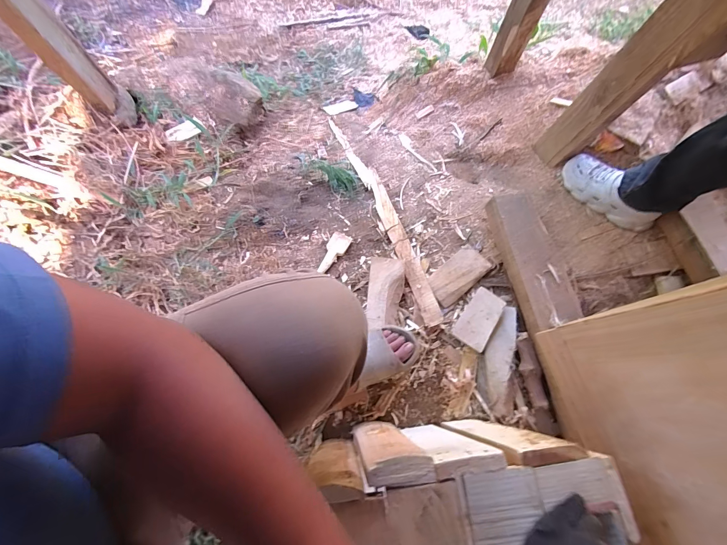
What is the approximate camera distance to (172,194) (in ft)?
2.912

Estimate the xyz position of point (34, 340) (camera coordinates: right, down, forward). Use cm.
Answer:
(-17.5, 3.6, 17.5)

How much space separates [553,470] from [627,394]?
0.914 ft

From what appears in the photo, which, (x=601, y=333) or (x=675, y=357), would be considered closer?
(x=675, y=357)

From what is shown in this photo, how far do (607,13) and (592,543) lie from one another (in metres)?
2.534

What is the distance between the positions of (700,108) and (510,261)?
856mm

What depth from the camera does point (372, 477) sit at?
40.2cm

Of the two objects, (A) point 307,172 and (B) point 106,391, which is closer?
(B) point 106,391

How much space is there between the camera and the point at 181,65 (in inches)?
41.90

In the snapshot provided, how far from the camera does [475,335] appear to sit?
81.6 cm

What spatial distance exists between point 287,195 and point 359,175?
0.784 ft

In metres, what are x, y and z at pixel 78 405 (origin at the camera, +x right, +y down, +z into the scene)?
(-0.171, 0.080, 0.198)

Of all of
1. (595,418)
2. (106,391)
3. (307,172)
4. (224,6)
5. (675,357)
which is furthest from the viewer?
(224,6)

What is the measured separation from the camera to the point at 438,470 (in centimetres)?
40.9

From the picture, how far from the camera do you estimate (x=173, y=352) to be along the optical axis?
232 millimetres

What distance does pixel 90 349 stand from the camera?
204 mm

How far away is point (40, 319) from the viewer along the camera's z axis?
0.180 meters

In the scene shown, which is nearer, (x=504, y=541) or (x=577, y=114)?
(x=504, y=541)

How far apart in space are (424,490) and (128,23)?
2185mm

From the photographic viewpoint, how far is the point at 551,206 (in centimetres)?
99.1

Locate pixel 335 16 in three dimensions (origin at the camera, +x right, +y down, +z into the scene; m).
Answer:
(-0.140, -1.289, 1.661)

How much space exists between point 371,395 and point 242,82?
1.025m

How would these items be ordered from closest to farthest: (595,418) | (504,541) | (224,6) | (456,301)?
(504,541) < (595,418) < (456,301) < (224,6)
